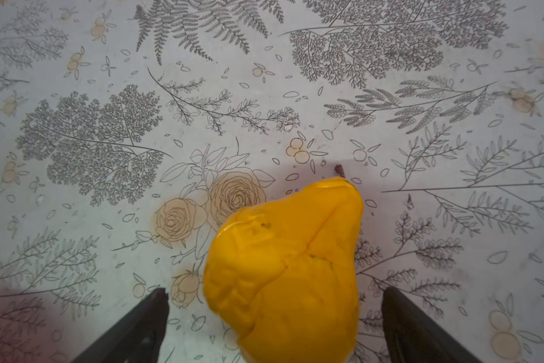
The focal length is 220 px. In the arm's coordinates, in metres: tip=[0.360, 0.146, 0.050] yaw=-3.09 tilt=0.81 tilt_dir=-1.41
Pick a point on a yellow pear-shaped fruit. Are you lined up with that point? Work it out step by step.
Yellow pear-shaped fruit: at (280, 281)
Where the gripper would land, going straight down: (272, 300)
Gap right in the picture: about 0.006 m
Gap up in the picture: about 0.010 m
Picture right, in the arm's axes = (cos(yaw), sin(yaw)) = (cos(-3.09), sin(-3.09)) = (-0.999, -0.052)
Picture up, in the arm's axes = (-sin(yaw), cos(yaw)) = (0.052, -0.999)
Move = gap right * picture right + gap up * picture up = 0.006 * (-0.999, -0.052) + 0.010 * (0.052, -0.999) = (-0.005, -0.010) m
Target = tip + move = (0.360, 0.146) + (-0.005, -0.010) = (0.355, 0.136) m
Length of the move = sqrt((-0.005)^2 + (-0.010)^2) = 0.011 m
Lined up (within 0.02 m)? 0.011 < 0.02, so yes
